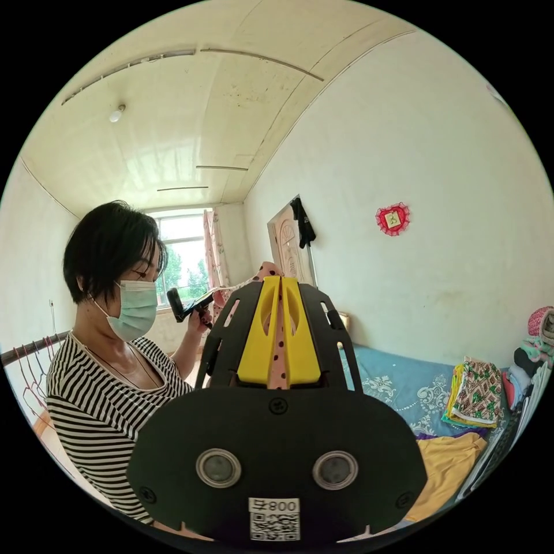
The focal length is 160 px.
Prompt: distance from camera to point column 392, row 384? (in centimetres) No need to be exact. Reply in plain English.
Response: Approximately 72 cm.

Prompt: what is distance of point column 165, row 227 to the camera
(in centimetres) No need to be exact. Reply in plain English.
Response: I'd estimate 292 cm.

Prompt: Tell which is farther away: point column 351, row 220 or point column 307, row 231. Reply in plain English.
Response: Point column 307, row 231 is further away.

